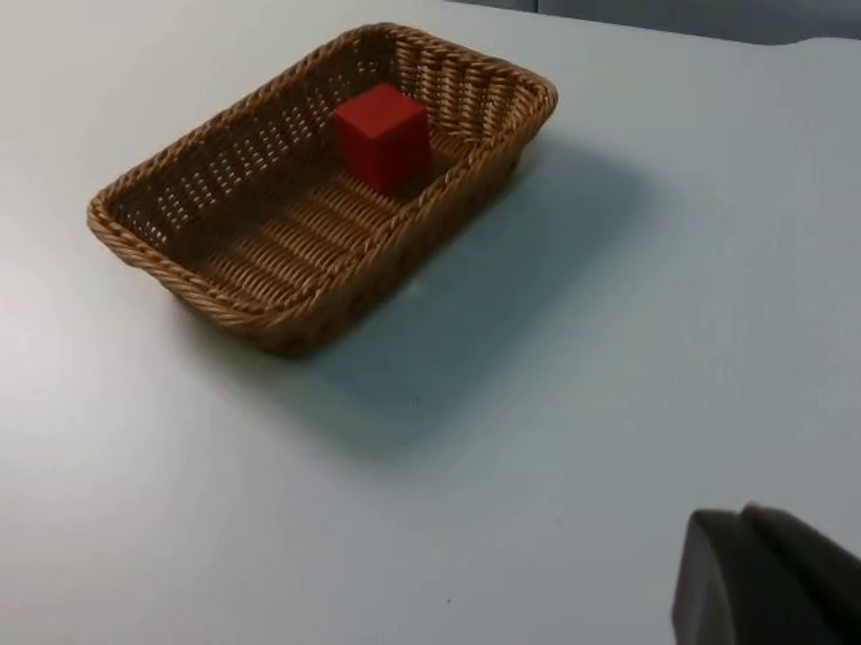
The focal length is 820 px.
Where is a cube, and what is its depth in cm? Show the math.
Position in the image: (384, 135)
Edge pixels: (363, 93), (408, 183)
Size in pixels = sqrt((408 - 363)^2 + (183 - 93)^2) = 101 px
Real size: about 7.4 cm
Distance = focal length * real size / size in pixels = 820 * 7.4 / 101 = 60.1 cm
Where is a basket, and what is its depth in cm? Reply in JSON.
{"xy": [202, 289], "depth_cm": 48.7}
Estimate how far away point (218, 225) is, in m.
0.61
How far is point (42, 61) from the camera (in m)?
0.81
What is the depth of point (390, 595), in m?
0.41
